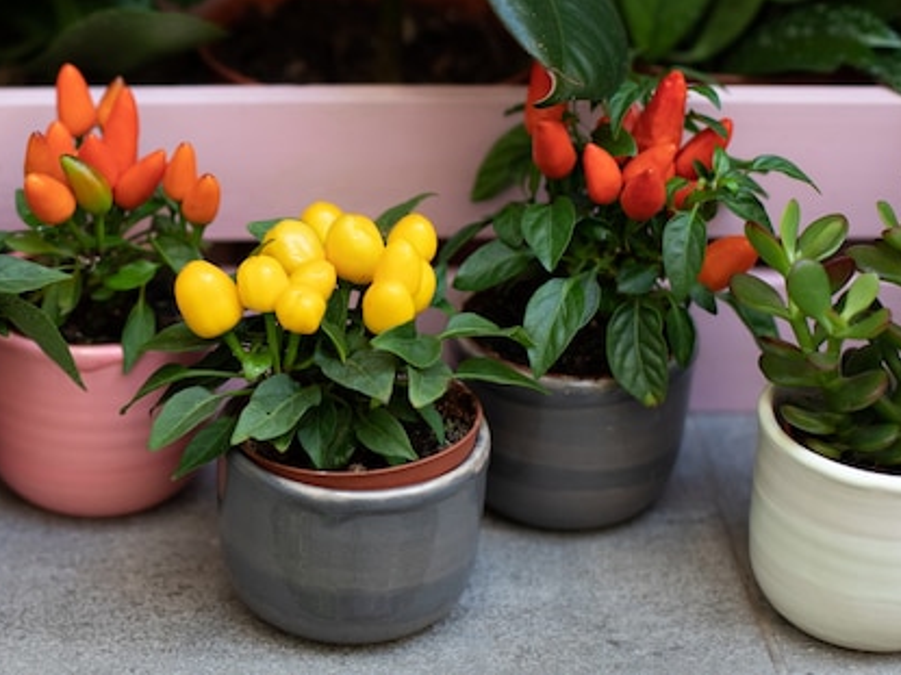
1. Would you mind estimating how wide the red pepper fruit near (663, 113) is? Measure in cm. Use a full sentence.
Edge to edge, the red pepper fruit near (663, 113) spans 1.4 centimetres.
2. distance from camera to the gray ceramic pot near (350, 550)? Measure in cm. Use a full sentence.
From the lens, the gray ceramic pot near (350, 550) is about 90.5 centimetres away.
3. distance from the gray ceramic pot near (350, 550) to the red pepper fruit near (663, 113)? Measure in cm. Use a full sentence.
From the gray ceramic pot near (350, 550) to the red pepper fruit near (663, 113) it is 18.2 centimetres.
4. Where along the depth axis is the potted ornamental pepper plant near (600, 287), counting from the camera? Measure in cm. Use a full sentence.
The potted ornamental pepper plant near (600, 287) appears at a camera distance of 96.0 centimetres.
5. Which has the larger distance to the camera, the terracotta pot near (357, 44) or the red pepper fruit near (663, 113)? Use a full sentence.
Between the terracotta pot near (357, 44) and the red pepper fruit near (663, 113), the one lying at greater depth is the terracotta pot.
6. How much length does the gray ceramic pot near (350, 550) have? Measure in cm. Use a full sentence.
Measured end to end, the gray ceramic pot near (350, 550) is approximately 8.3 centimetres.
